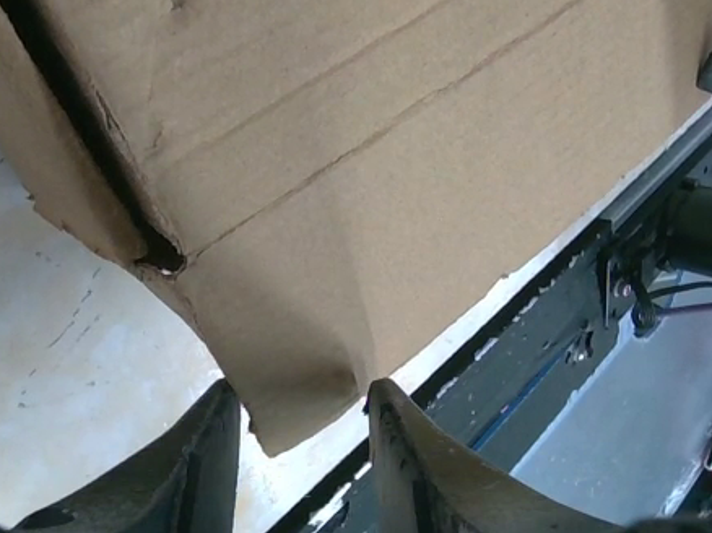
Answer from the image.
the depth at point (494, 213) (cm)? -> 16.0 centimeters
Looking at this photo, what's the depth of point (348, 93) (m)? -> 0.123 meters
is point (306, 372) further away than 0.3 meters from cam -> No
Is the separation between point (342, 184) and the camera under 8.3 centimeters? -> No
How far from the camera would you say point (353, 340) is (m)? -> 0.144 meters
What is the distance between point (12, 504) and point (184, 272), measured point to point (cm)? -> 12.0 centimeters
